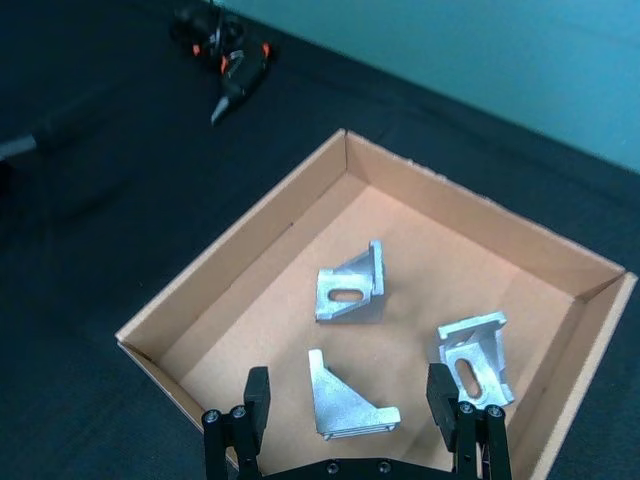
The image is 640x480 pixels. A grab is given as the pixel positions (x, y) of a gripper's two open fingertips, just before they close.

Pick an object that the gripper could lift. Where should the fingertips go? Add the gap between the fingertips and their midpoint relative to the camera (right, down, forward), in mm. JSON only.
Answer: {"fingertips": [[351, 341], [353, 244]], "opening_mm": 66, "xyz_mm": [21, 30, 244]}

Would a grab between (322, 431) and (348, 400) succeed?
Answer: No

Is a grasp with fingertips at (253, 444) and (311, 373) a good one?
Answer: No

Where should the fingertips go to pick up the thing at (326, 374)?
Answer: [[309, 457], [362, 382]]

